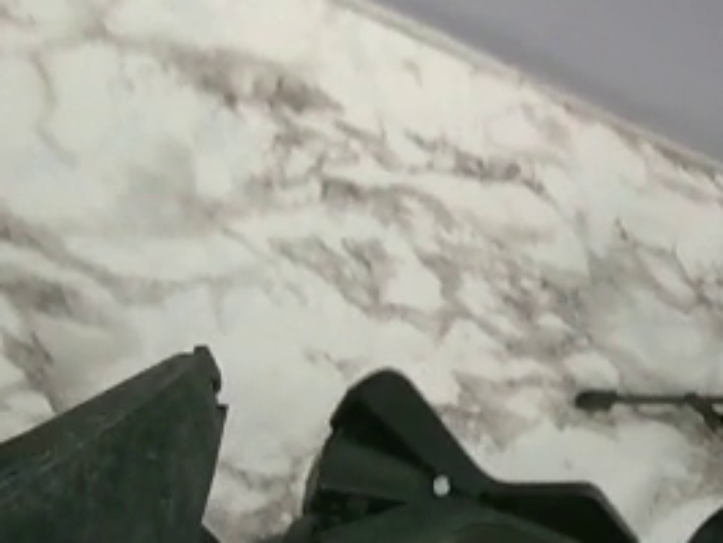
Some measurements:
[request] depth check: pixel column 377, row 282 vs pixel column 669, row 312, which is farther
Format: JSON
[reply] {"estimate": "pixel column 669, row 312"}
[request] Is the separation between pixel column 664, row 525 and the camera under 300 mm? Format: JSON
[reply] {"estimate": false}
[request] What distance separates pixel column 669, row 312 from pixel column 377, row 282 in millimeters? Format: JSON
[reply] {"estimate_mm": 226}
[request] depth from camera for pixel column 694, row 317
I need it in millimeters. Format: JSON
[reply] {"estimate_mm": 690}
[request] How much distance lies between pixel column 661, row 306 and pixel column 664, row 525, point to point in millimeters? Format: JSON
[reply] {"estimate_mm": 147}
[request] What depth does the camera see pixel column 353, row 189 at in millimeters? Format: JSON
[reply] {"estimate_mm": 574}
